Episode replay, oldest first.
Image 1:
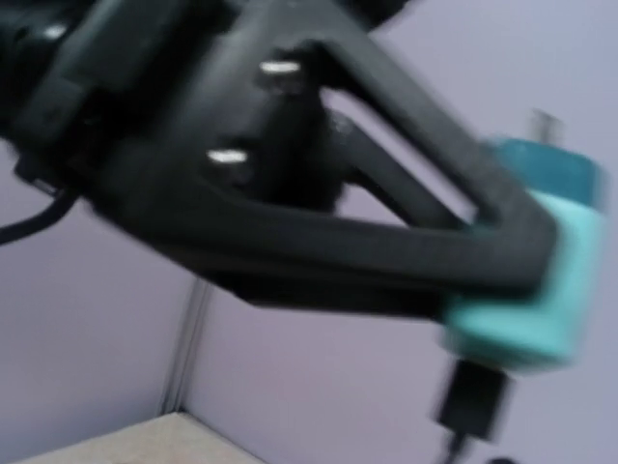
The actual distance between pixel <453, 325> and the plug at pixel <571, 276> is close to 2.5 centimetres.
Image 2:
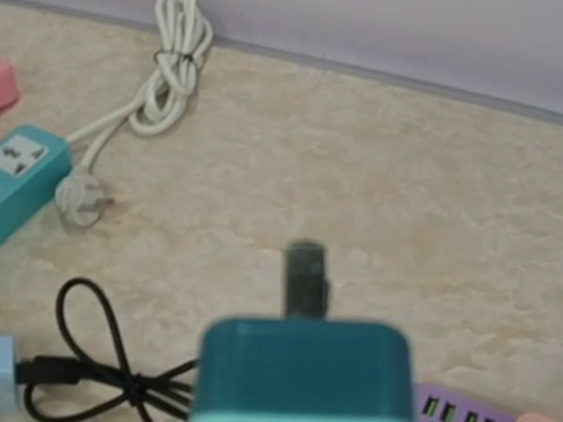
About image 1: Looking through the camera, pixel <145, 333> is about 79.7 centimetres away.
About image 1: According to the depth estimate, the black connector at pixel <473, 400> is 10.7 centimetres from the camera.
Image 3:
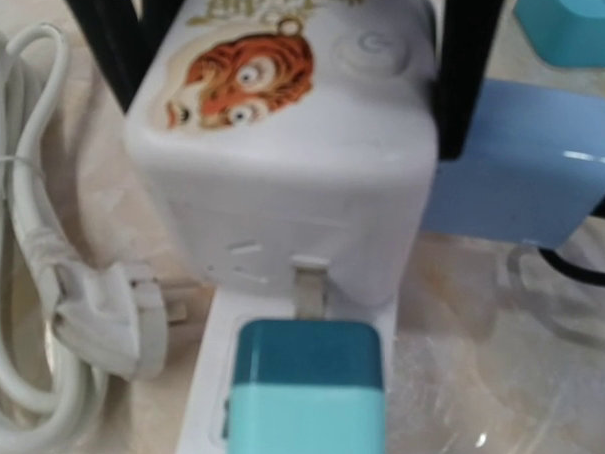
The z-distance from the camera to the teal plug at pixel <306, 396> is 8.1 centimetres.
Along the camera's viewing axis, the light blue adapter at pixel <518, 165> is 10.5 centimetres out.
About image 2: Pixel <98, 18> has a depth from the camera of 71.0 centimetres.
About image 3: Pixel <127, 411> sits 14.6 centimetres from the camera.
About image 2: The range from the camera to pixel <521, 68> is 61.3 centimetres.
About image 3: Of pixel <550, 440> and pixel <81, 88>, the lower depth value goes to pixel <550, 440>.
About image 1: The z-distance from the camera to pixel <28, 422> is 62.1 centimetres.
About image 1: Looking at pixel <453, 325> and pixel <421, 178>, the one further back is pixel <421, 178>.
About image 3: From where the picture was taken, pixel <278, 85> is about 8.7 centimetres away.
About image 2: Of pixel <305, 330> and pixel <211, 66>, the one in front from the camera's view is pixel <305, 330>.
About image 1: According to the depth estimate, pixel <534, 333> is 8.6 centimetres from the camera.
